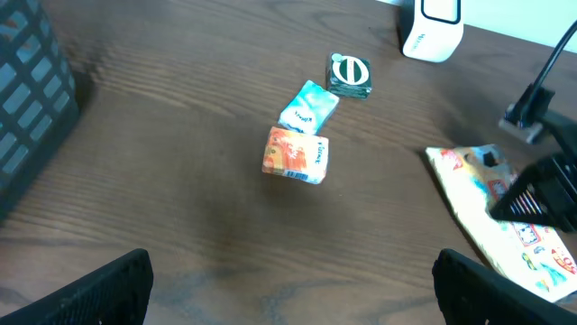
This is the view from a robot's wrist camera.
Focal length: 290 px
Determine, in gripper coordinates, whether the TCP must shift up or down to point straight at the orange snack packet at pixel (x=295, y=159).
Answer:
down
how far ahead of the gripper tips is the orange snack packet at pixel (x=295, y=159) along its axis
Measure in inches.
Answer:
about 9.4 inches
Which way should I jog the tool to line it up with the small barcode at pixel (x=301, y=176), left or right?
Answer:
right
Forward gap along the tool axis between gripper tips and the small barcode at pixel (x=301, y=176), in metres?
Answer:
about 0.234 metres
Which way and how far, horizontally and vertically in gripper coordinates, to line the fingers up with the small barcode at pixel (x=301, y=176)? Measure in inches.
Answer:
right: 0.5 inches, down: 3.7 inches
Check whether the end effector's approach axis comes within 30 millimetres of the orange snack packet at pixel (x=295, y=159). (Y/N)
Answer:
N
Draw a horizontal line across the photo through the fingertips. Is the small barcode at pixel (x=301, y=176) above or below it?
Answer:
above
